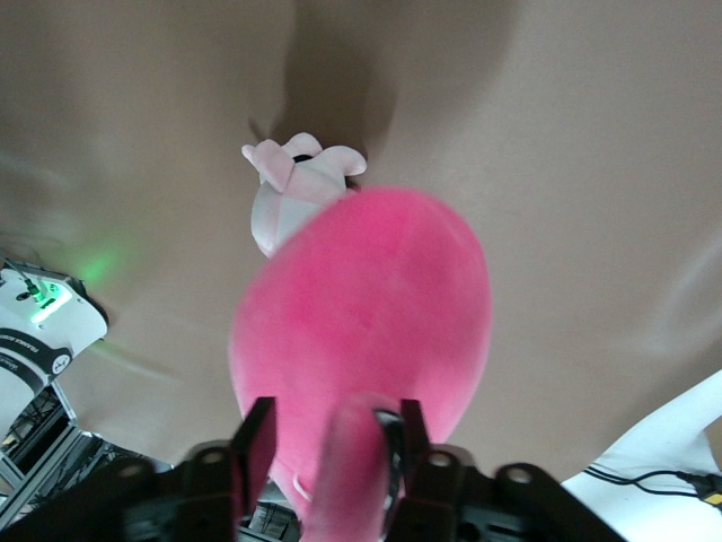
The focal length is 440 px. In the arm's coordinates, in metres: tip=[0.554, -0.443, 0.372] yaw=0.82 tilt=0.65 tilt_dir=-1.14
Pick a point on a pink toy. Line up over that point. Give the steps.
Pink toy: at (372, 305)
Where the gripper would land: (336, 441)
Gap right in the picture ≈ 0.001 m
Gap up in the picture ≈ 0.023 m
Picture right, in the arm's axes = (cos(yaw), sin(yaw)) = (cos(0.82), sin(0.82)) = (0.682, 0.731)
Picture up, in the arm's axes = (-sin(yaw), cos(yaw)) = (-0.731, 0.682)
Move = gap right × picture right + gap up × picture up = 0.001 × (0.682, 0.731) + 0.023 × (-0.731, 0.682) = (-0.016, 0.016) m
Target = tip + move = (0.554, -0.443) + (-0.016, 0.016) = (0.538, -0.427) m
Distance to move = √((-0.016)² + 0.016²) = 0.023 m
Already lined up (within 0.02 m)? 0.023 ≥ 0.02, so no
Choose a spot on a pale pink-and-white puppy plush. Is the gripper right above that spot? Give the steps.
Pale pink-and-white puppy plush: at (295, 185)
Where the gripper would land: (336, 441)
Gap right in the picture ≈ -0.124 m
Gap up in the picture ≈ -0.035 m, after correcting for the viewing angle (in raw pixels, the point is above the landing spot)
Picture right, in the arm's axes = (cos(yaw), sin(yaw)) = (cos(0.82), sin(0.82)) = (0.682, 0.731)
Picture up, in the arm's axes = (-sin(yaw), cos(yaw)) = (-0.731, 0.682)
Move = gap right × picture right + gap up × picture up = -0.124 × (0.682, 0.731) + (-0.035) × (-0.731, 0.682) = (-0.059, -0.115) m
Target = tip + move = (0.554, -0.443) + (-0.059, -0.115) = (0.495, -0.558) m
Distance to move = √((-0.059)² + (-0.115)²) = 0.129 m
Lined up (within 0.02 m)? 0.129 ≥ 0.02, so no
